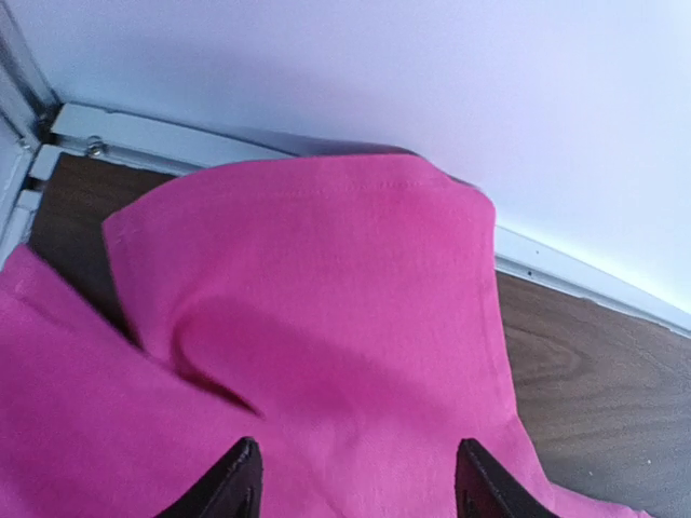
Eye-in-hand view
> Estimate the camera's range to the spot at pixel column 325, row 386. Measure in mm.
155
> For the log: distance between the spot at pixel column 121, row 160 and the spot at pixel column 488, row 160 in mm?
191
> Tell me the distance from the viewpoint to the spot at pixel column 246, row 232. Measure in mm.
155
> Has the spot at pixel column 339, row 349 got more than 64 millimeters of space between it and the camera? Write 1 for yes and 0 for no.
1
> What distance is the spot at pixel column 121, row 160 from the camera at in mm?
159
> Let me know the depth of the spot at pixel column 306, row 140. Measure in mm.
178
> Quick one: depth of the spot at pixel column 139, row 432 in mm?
125
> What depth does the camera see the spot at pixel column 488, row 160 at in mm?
169
